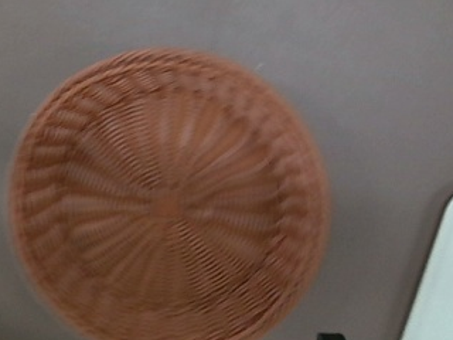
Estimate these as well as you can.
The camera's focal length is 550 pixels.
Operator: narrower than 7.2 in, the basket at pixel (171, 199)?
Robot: no
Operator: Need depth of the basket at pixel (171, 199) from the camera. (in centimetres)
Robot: 53.7 cm
